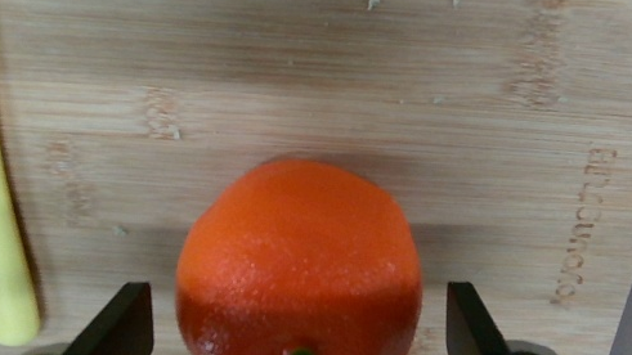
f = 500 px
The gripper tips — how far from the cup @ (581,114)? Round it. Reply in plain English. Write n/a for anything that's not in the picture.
n/a
If you want to line up with the board @ (431,48), is it a left or a right move? Reply in plain English. Write n/a for anything that's not in the picture.
The board @ (431,48) lies to the gripper's right.
Locate the orange and estimate the distance from the camera (cm). Write n/a for anything that's not in the picture.
(299,279), 13 cm
